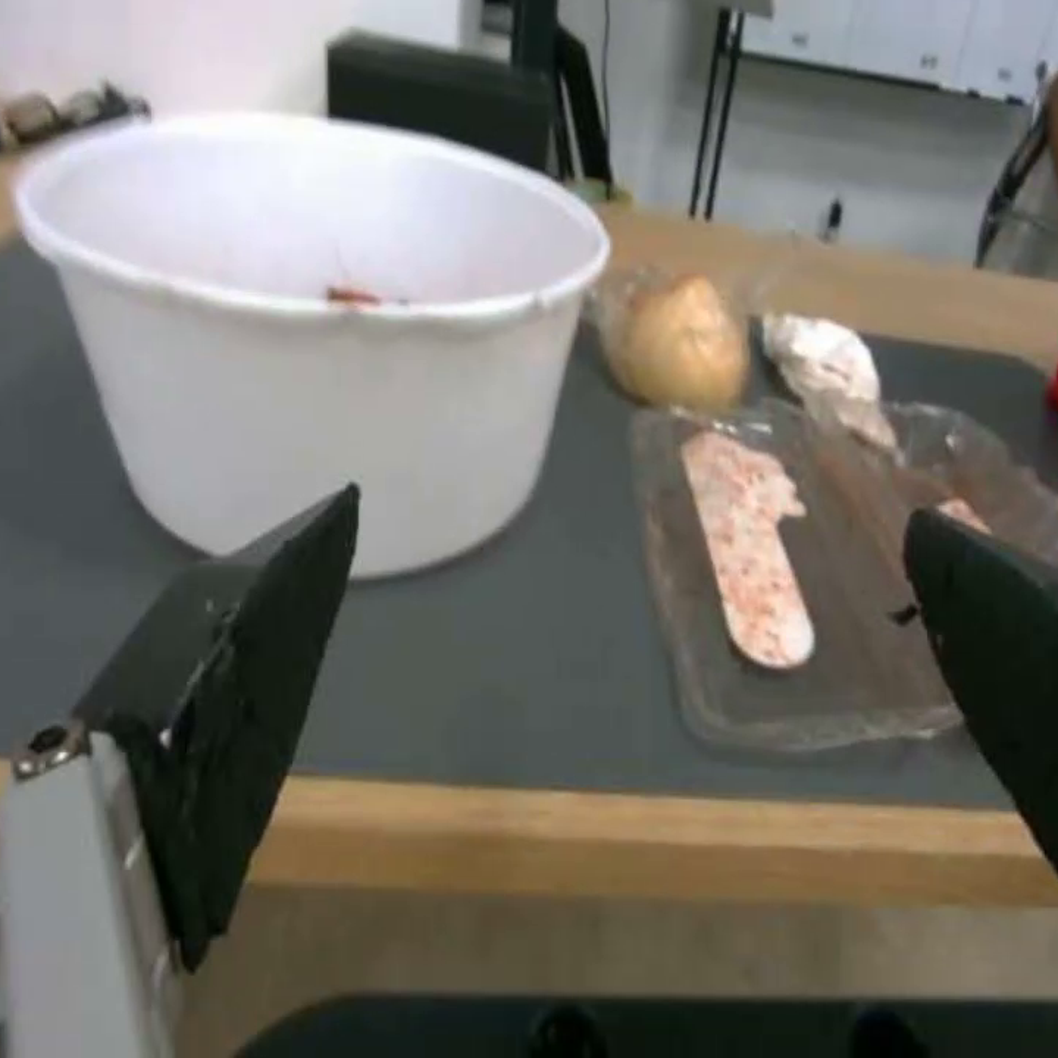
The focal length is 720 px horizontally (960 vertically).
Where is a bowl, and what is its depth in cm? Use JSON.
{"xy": [310, 332], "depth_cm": 22.4}
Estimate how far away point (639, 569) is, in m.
0.33
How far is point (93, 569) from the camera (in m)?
0.27
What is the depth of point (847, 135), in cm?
287.1
